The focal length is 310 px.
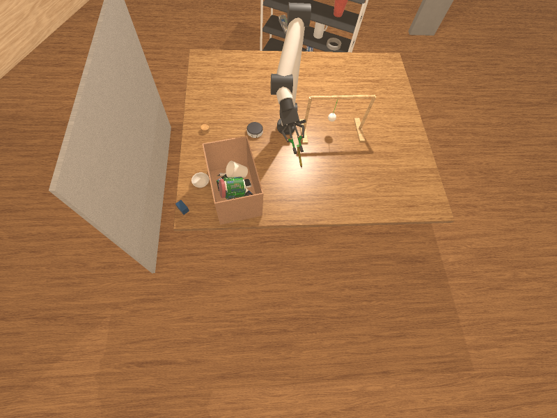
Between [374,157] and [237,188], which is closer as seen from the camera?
[237,188]

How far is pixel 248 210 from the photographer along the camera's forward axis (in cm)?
137.0

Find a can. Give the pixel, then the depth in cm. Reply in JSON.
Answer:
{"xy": [255, 129], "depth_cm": 163.1}

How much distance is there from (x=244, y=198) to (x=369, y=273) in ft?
4.14

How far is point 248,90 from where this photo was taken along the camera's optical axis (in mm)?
1793

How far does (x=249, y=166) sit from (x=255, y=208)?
249 mm

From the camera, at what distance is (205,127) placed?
1.62 metres

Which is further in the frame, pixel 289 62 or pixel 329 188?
pixel 329 188

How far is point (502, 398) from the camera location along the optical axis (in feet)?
6.09

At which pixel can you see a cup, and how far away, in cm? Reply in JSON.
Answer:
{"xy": [237, 170], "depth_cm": 135.7}

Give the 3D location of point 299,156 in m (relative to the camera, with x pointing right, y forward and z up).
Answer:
(0.082, 1.197, 0.203)

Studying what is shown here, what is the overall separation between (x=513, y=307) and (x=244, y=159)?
206.2cm

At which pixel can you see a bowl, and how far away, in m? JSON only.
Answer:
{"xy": [200, 180], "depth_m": 1.515}

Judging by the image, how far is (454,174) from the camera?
8.333 feet

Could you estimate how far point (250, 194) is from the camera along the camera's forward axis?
54.92 inches

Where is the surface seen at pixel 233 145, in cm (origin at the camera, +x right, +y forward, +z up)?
(-20.4, 140.9, 29.0)

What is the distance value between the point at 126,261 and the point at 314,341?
1327mm

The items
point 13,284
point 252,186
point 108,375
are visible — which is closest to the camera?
point 252,186

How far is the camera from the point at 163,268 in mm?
2053

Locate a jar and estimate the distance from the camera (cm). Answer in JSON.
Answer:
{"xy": [232, 187], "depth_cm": 126.4}

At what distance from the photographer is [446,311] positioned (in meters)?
2.06
